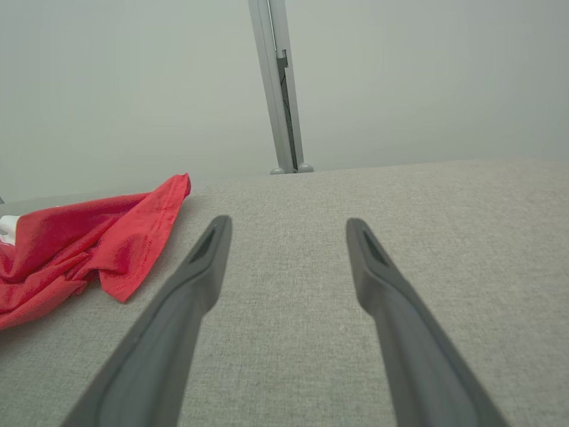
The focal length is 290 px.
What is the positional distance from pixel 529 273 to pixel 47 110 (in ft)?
3.22

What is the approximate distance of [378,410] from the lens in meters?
0.15

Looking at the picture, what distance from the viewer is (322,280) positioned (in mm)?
224

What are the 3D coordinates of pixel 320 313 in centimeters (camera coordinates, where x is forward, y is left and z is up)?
(20.0, -2.5, -6.9)

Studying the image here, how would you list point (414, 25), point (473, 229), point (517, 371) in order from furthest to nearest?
point (414, 25), point (473, 229), point (517, 371)

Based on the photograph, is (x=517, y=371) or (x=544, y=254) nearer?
(x=517, y=371)

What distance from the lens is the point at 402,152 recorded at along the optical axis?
656mm

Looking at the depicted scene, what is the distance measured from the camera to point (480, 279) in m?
0.20

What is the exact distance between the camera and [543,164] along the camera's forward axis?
13.38 inches

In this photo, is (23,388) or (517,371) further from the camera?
(23,388)

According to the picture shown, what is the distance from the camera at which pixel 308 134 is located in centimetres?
66.9

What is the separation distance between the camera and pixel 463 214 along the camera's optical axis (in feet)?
0.88

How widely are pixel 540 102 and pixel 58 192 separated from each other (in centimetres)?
124.9

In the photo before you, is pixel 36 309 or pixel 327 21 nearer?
pixel 36 309

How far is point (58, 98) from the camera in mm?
696

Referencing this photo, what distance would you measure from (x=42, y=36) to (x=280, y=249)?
76.9 centimetres

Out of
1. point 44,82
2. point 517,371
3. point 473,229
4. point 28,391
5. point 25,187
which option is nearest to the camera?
point 517,371

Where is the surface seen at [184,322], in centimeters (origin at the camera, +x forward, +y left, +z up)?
(6.9, 2.4, -2.6)

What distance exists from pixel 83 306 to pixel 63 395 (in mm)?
75

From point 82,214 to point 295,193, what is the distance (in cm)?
21.7

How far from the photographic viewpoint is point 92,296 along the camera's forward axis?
0.812 feet

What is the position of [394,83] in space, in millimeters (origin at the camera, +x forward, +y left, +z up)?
(578, -224, 267)

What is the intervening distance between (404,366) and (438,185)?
12.12 inches
